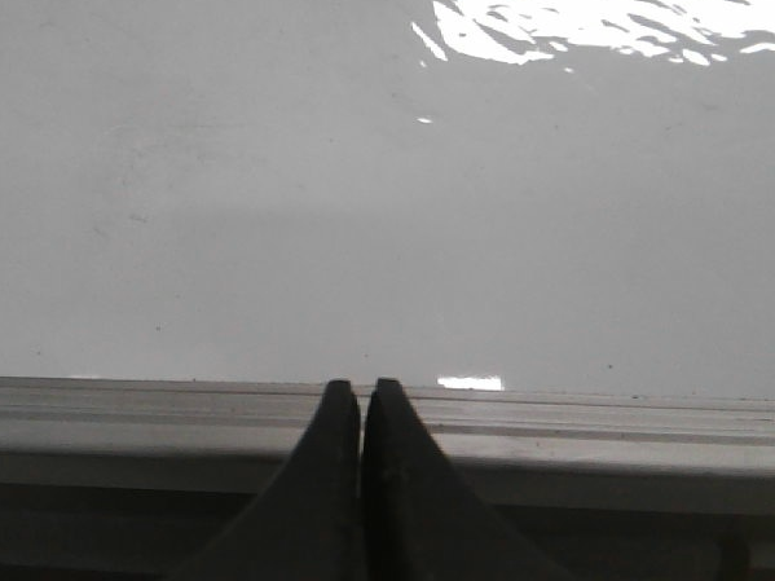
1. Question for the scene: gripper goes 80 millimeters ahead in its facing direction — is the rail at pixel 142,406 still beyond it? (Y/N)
N.
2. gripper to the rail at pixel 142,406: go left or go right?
The rail at pixel 142,406? left.
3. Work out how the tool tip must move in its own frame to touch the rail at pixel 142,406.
Move 60 millimeters left, 34 millimeters down and 55 millimeters forward.
